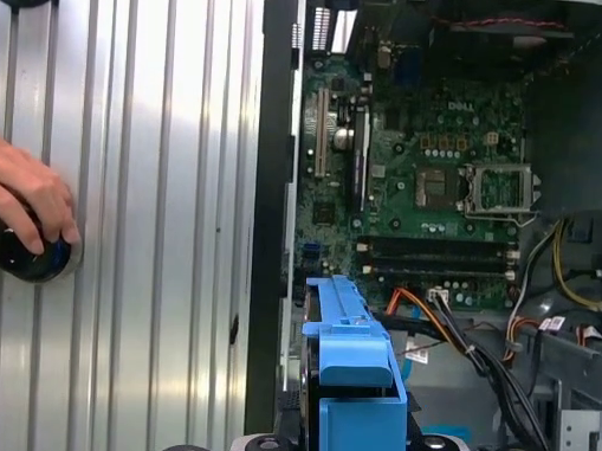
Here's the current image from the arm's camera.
(1) Range to the spot at column 299, row 450 in inches?
Solution: Looks like 4.9 inches.
(2) I want to know how far the blue bracket at column 351, row 393 is from the camera. Use inches.
Solution: 4.5 inches.
(3) Find the depth of the spot at column 191, row 266. Use inches.
Solution: Looks like 18.9 inches.
(4) Tell me by how much the spot at column 149, row 160 is farther from the camera than the spot at column 290, row 65. Use inches.
Solution: by 6.9 inches
(5) Verify: the spot at column 289, row 431 has smaller depth from the camera than the black knob at column 26, row 253. Return a boolean.
Solution: True
(6) So how far away from us is the spot at column 168, row 204 in this picture in inches?
Solution: Around 19.0 inches.
